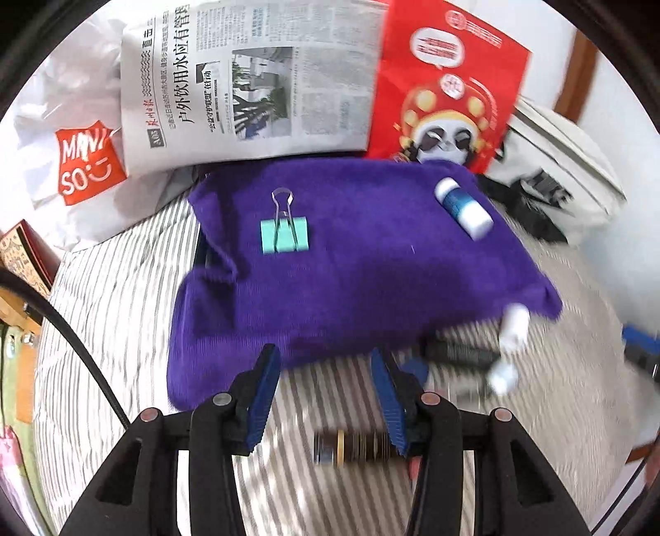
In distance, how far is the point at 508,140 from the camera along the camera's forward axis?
0.276m

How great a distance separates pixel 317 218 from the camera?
9.89 inches

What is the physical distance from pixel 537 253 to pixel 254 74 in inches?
16.85

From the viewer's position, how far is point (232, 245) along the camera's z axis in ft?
0.706

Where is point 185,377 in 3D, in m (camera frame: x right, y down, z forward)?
(-0.090, 0.059, 0.138)

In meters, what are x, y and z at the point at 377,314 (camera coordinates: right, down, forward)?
(0.041, 0.023, 0.197)

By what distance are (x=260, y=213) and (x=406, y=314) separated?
0.571 feet

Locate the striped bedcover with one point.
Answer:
(107,313)

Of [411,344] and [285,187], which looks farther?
[285,187]

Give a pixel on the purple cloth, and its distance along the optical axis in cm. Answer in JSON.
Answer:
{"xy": [371, 264], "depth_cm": 22.5}

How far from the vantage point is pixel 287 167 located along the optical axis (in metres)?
0.257

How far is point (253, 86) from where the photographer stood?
184mm

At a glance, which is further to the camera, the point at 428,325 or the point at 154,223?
the point at 154,223

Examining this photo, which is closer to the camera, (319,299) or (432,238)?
(319,299)

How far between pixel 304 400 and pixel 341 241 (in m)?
0.145

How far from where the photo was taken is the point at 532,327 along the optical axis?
0.670 feet

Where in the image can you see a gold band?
(340, 448)

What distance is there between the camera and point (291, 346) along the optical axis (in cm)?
15.0

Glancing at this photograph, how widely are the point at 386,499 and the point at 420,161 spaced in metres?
0.368

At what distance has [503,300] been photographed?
17.8 cm
